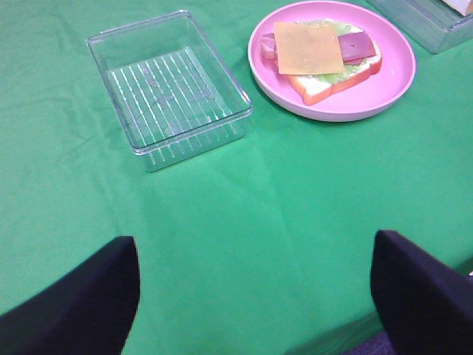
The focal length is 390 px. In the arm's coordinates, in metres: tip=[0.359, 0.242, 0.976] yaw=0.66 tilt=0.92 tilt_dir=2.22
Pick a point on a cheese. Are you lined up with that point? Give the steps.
Cheese: at (308, 47)
Spot straight below the gripper: (238, 353)
Error right in the picture: about 0.080 m
Error up in the picture: about 0.346 m
Picture right, in the arm's axes = (cos(yaw), sin(yaw)) = (cos(0.66), sin(0.66)) = (0.790, 0.613)
Picture up, in the arm's axes = (-sin(yaw), cos(yaw)) = (-0.613, 0.790)
Move = error right * picture right + error up * picture up = 0.080 * (0.790, 0.613) + 0.346 * (-0.613, 0.790) = (-0.149, 0.322) m
Target = tip + move = (0.359, 0.242) + (-0.149, 0.322) = (0.210, 0.564) m
Distance to move = sqrt((-0.149)^2 + 0.322^2) = 0.355 m
Lined up (within 0.02 m)? 0.355 >= 0.02, so no
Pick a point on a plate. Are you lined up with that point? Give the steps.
Plate: at (369, 98)
Spot straight below the gripper: (238, 353)
Error right in the picture: about 0.157 m
Error up in the picture: about 0.288 m
Picture right, in the arm's axes = (cos(yaw), sin(yaw)) = (cos(0.66), sin(0.66)) = (0.790, 0.613)
Picture up, in the arm's axes = (-sin(yaw), cos(yaw)) = (-0.613, 0.790)
Move = error right * picture right + error up * picture up = 0.157 * (0.790, 0.613) + 0.288 * (-0.613, 0.790) = (-0.053, 0.324) m
Target = tip + move = (0.359, 0.242) + (-0.053, 0.324) = (0.306, 0.566) m
Distance to move = sqrt((-0.053)^2 + 0.324^2) = 0.328 m
Lined up (within 0.02 m)? 0.328 >= 0.02, so no
